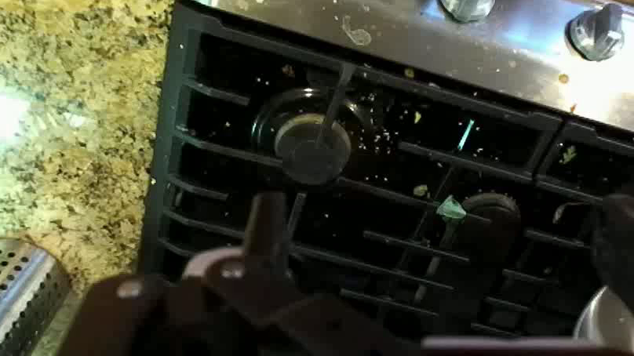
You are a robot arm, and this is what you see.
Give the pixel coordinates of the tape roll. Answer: Tape roll not visible
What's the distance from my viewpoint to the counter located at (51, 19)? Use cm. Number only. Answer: 55.1
